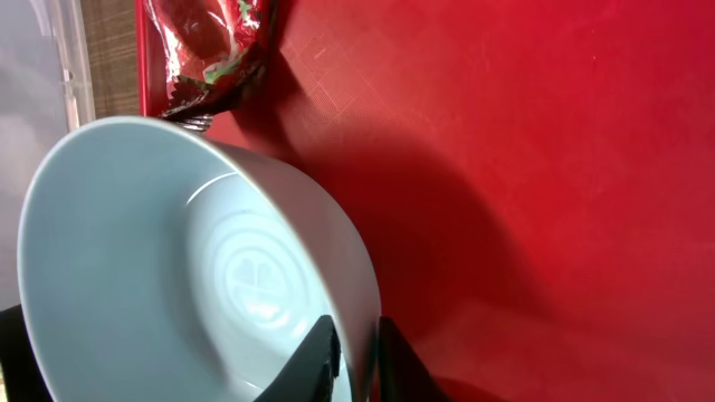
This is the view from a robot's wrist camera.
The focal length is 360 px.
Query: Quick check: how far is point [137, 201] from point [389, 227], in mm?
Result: 87
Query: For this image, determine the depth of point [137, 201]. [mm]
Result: 125
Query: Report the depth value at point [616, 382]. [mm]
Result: 95
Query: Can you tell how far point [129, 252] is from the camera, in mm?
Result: 132
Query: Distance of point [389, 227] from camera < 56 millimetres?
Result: No
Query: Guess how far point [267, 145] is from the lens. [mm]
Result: 133
